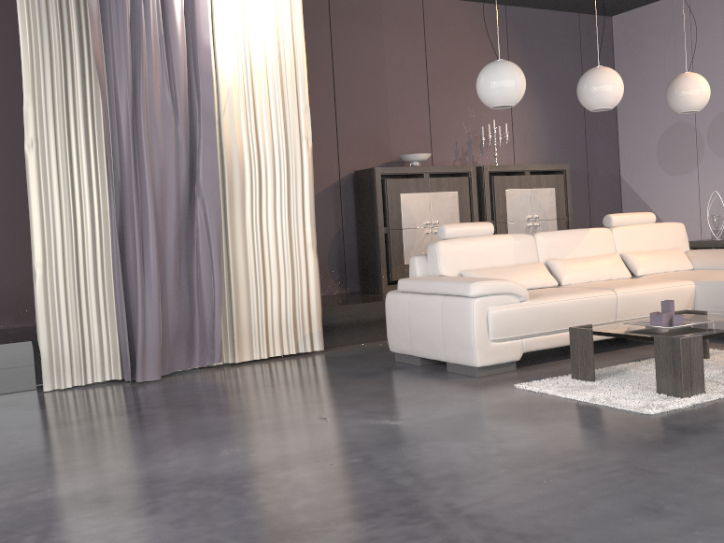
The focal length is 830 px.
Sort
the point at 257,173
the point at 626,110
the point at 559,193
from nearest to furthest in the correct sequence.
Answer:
1. the point at 257,173
2. the point at 559,193
3. the point at 626,110

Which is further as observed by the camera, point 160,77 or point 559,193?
point 559,193

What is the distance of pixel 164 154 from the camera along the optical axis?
5168mm

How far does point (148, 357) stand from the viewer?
5.11 meters

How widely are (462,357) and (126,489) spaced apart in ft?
7.28

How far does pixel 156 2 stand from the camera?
5137mm

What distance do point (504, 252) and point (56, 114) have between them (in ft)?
9.68

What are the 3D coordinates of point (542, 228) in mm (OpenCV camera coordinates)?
(1727, -412, 7897)

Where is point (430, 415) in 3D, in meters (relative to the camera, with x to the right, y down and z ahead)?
(0.31, 0.65, 3.74)

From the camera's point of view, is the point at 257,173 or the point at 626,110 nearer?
the point at 257,173

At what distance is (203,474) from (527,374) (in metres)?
2.15

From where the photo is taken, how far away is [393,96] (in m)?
7.54

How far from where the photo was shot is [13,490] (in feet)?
9.82

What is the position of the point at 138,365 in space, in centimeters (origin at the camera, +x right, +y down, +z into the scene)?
(-136, 57, 506)

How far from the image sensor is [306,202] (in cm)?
584

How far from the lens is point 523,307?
4.67 meters

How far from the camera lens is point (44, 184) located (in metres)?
4.98

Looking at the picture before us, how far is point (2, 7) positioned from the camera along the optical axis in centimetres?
590

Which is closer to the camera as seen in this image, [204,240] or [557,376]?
[557,376]

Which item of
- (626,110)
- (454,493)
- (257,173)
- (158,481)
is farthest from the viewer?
(626,110)

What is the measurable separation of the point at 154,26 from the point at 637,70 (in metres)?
5.53

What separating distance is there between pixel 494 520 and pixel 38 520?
143 centimetres

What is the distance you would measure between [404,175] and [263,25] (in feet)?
6.92
